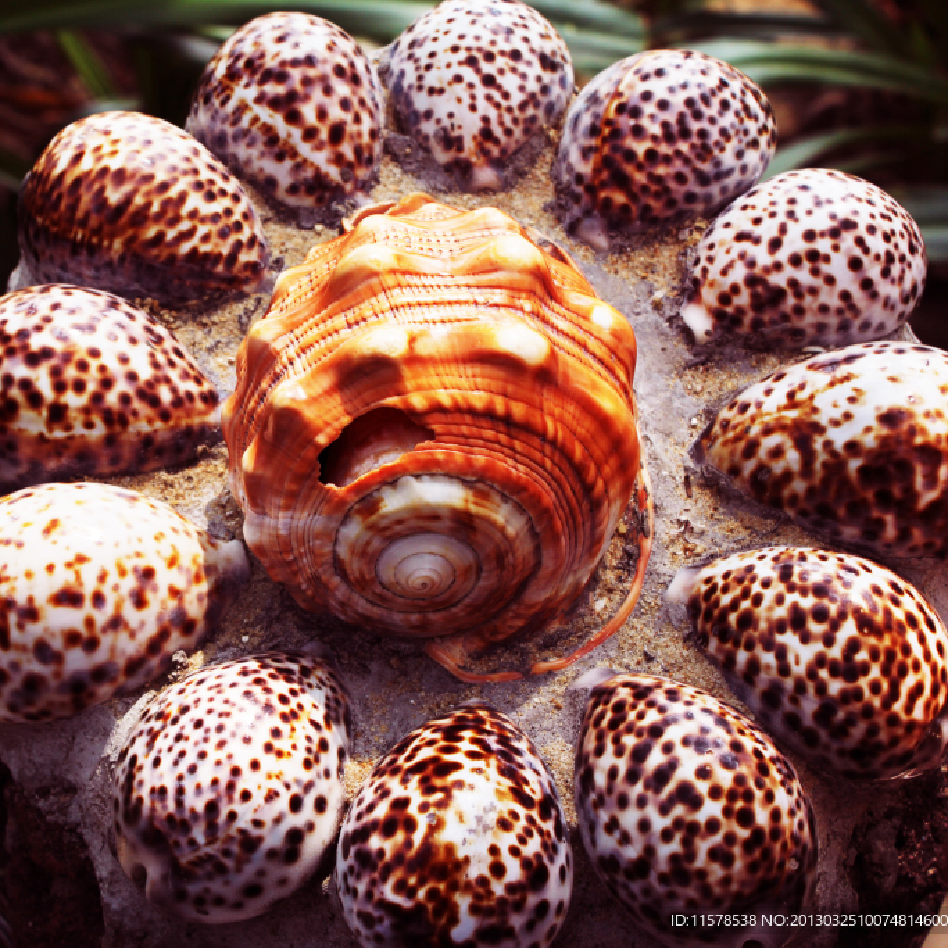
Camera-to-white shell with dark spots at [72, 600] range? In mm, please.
342 millimetres.
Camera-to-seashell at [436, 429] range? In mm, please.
328 millimetres.
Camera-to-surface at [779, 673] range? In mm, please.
341 millimetres.
